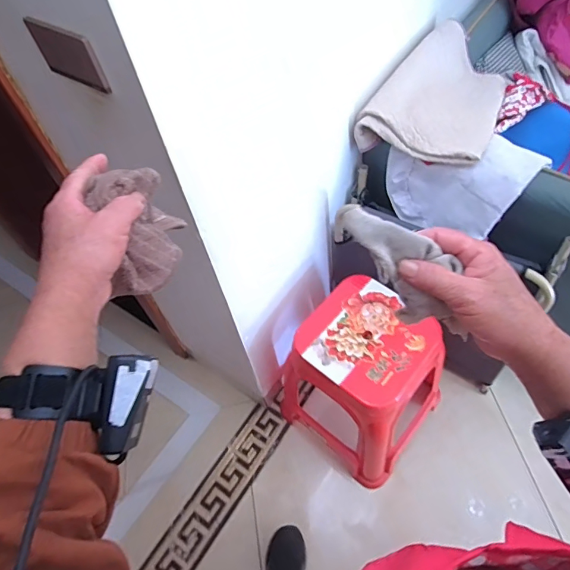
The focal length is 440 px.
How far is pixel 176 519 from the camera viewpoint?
1.319m

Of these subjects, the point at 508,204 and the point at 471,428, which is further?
the point at 471,428

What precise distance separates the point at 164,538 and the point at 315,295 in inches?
31.40

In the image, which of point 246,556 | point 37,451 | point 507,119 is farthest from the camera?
point 246,556

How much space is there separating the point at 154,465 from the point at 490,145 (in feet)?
4.224

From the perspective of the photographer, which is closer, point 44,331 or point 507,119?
point 44,331

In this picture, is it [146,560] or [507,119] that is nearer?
[507,119]

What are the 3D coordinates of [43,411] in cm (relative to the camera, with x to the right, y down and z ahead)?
(-16.2, 8.5, 31.6)

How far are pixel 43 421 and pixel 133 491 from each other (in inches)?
46.11

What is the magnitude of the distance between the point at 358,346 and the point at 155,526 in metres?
0.792

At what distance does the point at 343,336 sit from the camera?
107.1 cm

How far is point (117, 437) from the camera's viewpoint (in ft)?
1.096

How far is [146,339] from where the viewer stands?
5.174ft

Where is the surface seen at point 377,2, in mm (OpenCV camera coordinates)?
(229, -701, 1038)

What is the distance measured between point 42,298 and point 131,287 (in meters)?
0.095

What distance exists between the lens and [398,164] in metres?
1.082

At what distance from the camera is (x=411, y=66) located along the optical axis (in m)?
1.082

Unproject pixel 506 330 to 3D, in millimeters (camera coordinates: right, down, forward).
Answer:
(173, 35, 335)

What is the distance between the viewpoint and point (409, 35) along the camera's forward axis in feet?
3.660

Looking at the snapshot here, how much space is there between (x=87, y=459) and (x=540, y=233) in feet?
3.468

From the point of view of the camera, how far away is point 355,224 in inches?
15.07

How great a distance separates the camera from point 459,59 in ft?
3.823

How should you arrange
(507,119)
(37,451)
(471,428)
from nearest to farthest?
(37,451) → (507,119) → (471,428)
